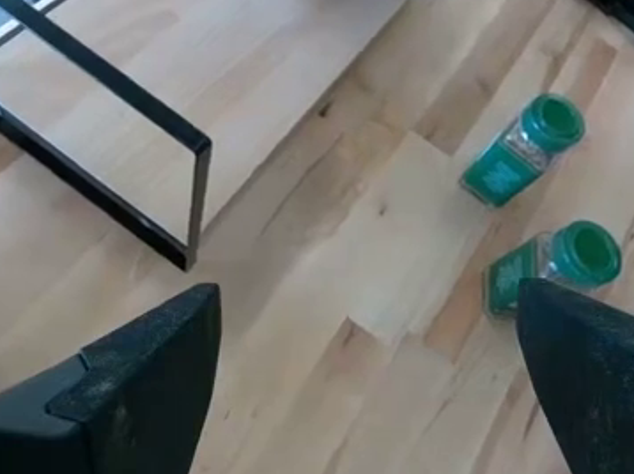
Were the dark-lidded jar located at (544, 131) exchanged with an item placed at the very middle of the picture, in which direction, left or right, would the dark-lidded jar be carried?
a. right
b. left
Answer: b. left
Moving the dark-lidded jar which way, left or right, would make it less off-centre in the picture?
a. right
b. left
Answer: b. left
